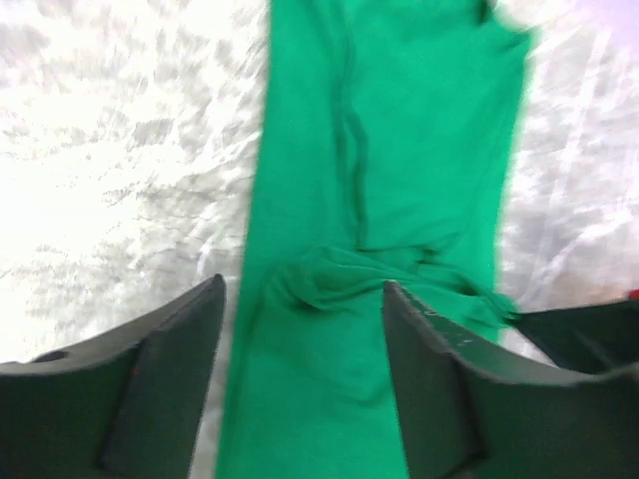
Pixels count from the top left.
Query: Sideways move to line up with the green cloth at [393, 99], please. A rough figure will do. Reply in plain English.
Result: 6 centimetres to the right to line up with the green cloth.
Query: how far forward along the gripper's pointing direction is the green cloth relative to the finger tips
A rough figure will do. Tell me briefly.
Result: 18 centimetres more.
